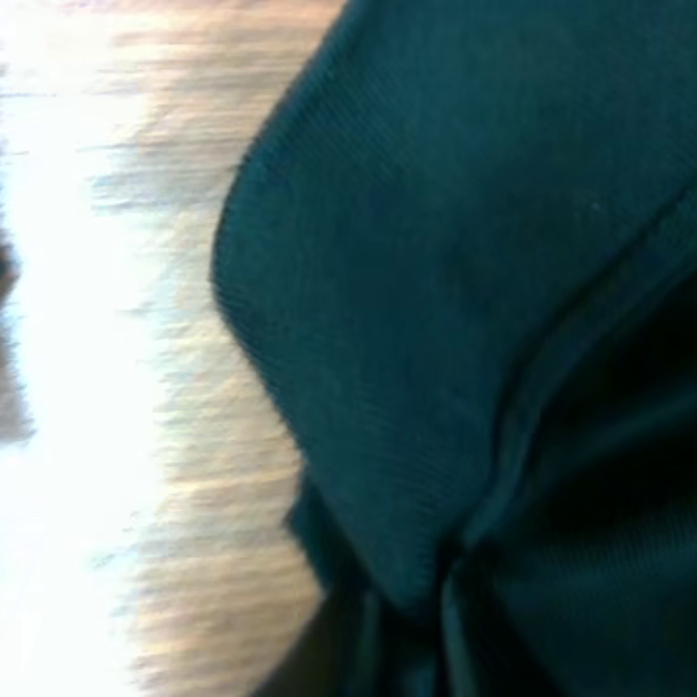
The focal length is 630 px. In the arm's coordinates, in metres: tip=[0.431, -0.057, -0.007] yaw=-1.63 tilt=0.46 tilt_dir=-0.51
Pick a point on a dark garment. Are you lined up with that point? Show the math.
Dark garment: at (624, 254)
Spot straight below the gripper: (410, 572)
Error right in the image ≈ 0.035 m
Error up in the image ≈ 0.049 m
Image right, in the arm's axes = (cos(yaw), sin(yaw)) = (cos(-1.63), sin(-1.63)) = (-0.059, -0.998)
Image up, in the arm's axes = (-sin(yaw), cos(yaw)) = (0.998, -0.059)
Move = error right × image right + error up × image up = 0.035 × (-0.059, -0.998) + 0.049 × (0.998, -0.059) = (0.047, -0.038) m
Target = tip + move = (0.431, -0.057) + (0.047, -0.038) = (0.478, -0.095) m
Length of the move = √(0.047² + (-0.038)²) = 0.060 m
Lined up (within 0.02 m)? 0.060 ≥ 0.02, so no
